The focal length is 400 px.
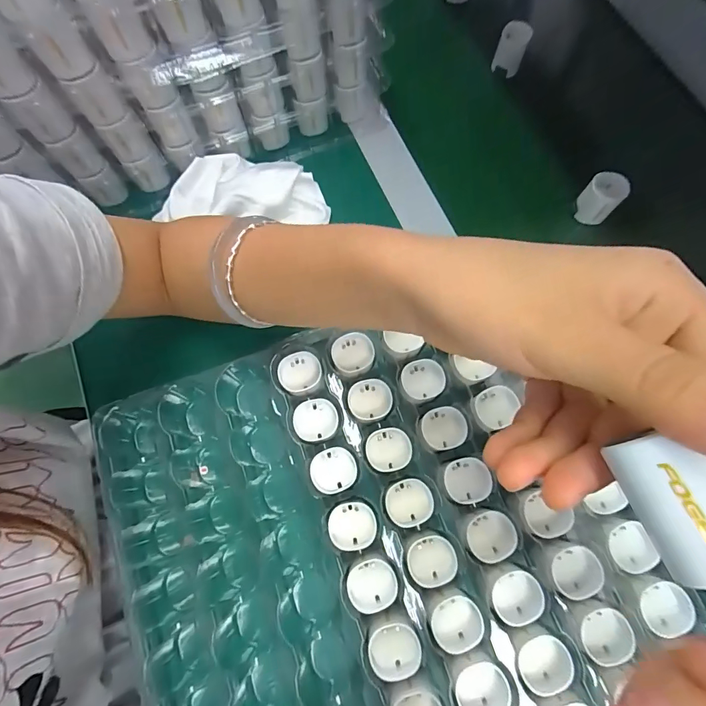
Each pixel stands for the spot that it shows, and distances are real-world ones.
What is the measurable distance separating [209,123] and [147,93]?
0.056 m

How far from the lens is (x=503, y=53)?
0.414 meters

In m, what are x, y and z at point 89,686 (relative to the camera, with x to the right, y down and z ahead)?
(-0.156, 0.198, 0.237)

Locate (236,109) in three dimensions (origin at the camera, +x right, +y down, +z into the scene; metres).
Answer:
(-0.098, -0.205, 0.336)

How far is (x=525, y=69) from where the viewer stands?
1.169 metres

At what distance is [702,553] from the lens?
3.76 inches

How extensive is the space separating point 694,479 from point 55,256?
0.879 ft

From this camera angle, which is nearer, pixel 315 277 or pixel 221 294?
pixel 315 277

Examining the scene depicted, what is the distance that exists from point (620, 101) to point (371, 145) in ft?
4.100

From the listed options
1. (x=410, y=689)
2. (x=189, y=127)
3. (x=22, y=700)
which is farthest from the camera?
(x=189, y=127)

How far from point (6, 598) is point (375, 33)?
46.3 centimetres

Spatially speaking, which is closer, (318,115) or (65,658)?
(65,658)

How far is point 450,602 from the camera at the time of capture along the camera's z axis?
0.249 metres

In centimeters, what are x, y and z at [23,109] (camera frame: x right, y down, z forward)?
(-22.6, -16.7, 27.4)

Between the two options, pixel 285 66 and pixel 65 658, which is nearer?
pixel 65 658

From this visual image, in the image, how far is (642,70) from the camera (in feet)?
3.640

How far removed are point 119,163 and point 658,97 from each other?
1.496 meters

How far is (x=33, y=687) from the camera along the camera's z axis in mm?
197

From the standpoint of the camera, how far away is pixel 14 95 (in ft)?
0.884

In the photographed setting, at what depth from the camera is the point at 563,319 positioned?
11.2 cm

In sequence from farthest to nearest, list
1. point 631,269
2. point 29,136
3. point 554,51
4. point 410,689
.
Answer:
point 554,51 > point 29,136 > point 410,689 > point 631,269

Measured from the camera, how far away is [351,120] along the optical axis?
39.6 cm

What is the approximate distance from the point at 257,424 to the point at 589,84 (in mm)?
1433
